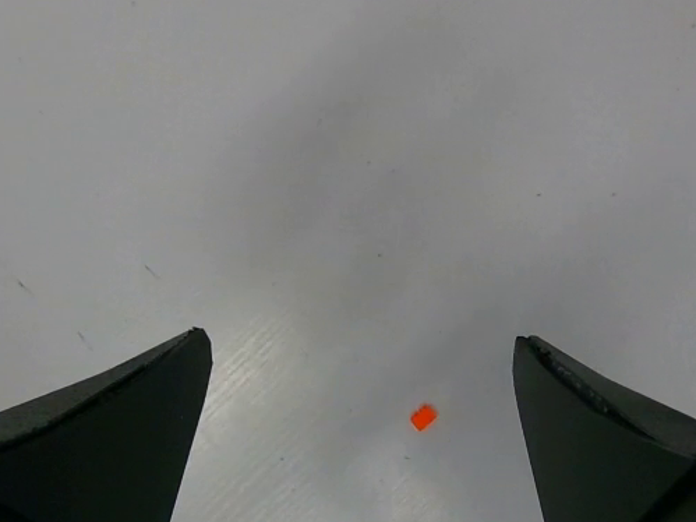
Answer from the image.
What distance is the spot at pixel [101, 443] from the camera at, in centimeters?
9.5 cm
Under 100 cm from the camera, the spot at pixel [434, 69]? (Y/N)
Y
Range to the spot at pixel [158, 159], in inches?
16.0 in
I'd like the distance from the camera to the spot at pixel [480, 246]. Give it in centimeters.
39.6 cm
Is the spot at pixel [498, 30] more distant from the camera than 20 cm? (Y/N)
Y
